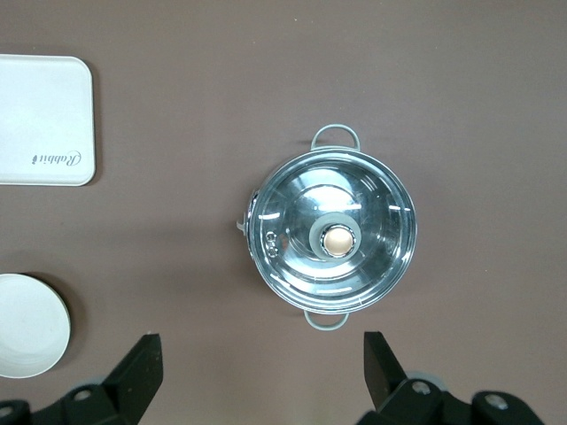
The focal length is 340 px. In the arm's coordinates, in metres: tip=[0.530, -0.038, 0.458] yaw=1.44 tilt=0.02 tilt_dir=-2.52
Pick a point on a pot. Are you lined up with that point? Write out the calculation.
Pot: pixel (330, 227)
Where the gripper would land: (280, 225)
Gap right in the picture ≈ 0.067 m
Gap up in the picture ≈ 0.012 m
Picture right, in the arm's axes = (cos(yaw), sin(yaw)) = (cos(1.44), sin(1.44)) = (0.130, 0.991)
Picture up, in the arm's axes = (-sin(yaw), cos(yaw)) = (-0.991, 0.130)
Move = gap right × picture right + gap up × picture up = 0.067 × (0.130, 0.991) + 0.012 × (-0.991, 0.130) = (-0.003, 0.068) m
Goal = tip + move = (0.530, -0.038) + (-0.003, 0.068) = (0.527, 0.030) m
Distance to move = √((-0.003)² + 0.068²) = 0.068 m
Lined up (within 0.02 m)? 0.068 ≥ 0.02, so no
